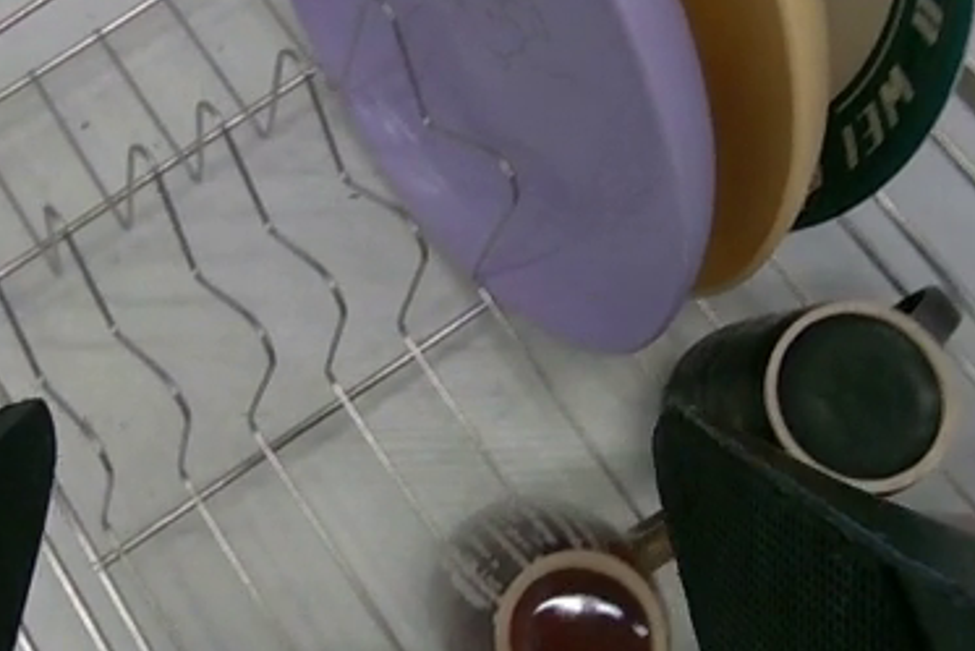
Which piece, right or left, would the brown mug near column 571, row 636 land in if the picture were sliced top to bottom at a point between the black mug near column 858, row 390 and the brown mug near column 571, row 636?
left

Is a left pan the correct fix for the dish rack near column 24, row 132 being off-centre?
yes

